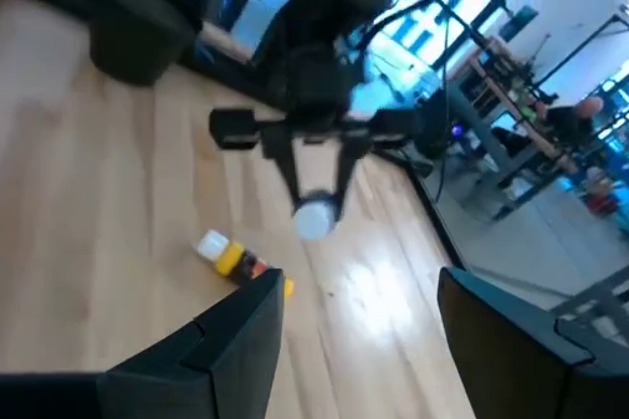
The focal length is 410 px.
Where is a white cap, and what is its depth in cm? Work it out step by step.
Location: (316, 219)
Edges: (295, 220), (335, 220)
Apparent span = 335 - 295 = 40 px
Actual span: about 3.6 cm
Distance = focal length * actual span / apparent span = 410 * 3.6 / 40 = 36.9 cm
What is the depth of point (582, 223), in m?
4.15
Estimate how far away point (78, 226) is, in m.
0.34
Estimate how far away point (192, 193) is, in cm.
44.8
